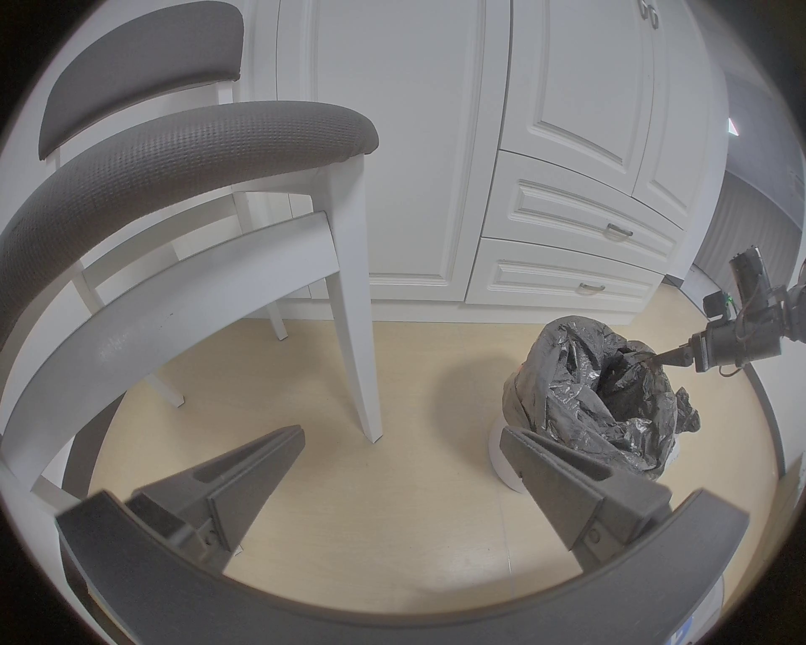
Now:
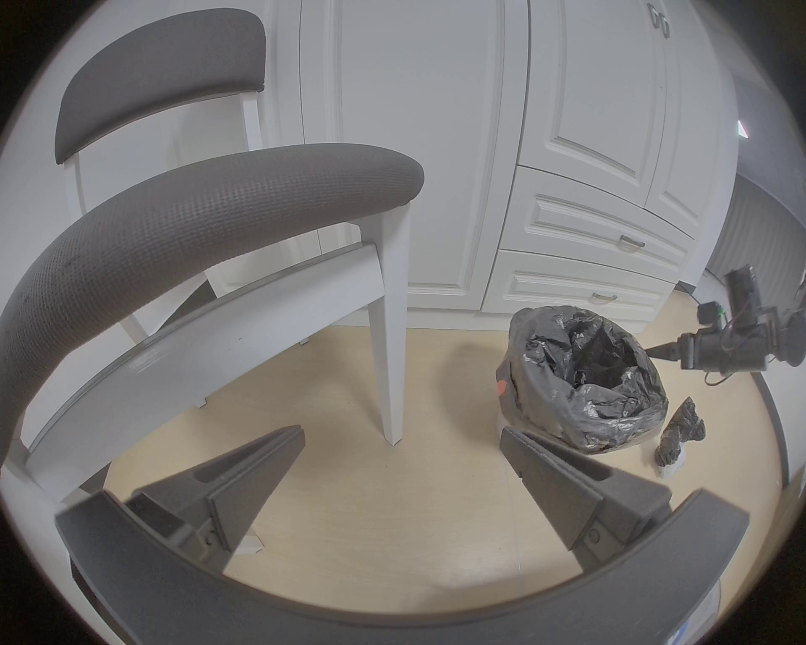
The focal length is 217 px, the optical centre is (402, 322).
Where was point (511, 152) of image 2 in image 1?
[492, 137]
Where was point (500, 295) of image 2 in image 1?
[484, 285]
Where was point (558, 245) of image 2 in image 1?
[543, 233]
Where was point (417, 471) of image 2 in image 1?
[399, 469]
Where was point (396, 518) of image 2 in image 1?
[377, 519]
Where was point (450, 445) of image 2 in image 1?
[434, 441]
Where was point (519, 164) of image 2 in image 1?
[501, 148]
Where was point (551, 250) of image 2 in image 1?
[536, 238]
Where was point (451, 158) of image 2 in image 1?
[429, 143]
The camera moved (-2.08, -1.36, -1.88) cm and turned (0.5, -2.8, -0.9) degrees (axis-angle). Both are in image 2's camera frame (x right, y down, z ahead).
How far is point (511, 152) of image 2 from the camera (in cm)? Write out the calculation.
In image 1: (492, 137)
Lens distortion: too large to triangulate
Depth ~ 31.3 cm
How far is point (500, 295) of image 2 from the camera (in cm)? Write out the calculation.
In image 1: (484, 285)
Lens distortion: small
Without the rotation = (484, 285) rotated by (-0.5, 2.8, 0.9) degrees = (497, 288)
Parallax in y = 288 - 295 = -7 px, too small to triangulate
Depth ~ 53.3 cm
